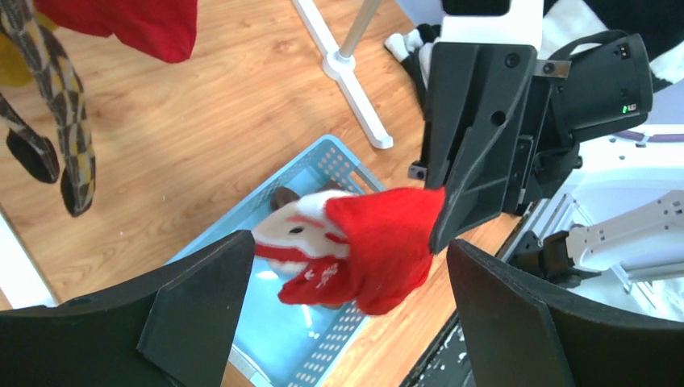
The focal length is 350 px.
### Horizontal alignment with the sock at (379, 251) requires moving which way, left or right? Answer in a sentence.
The lateral correction needed for the sock at (379, 251) is to the right.

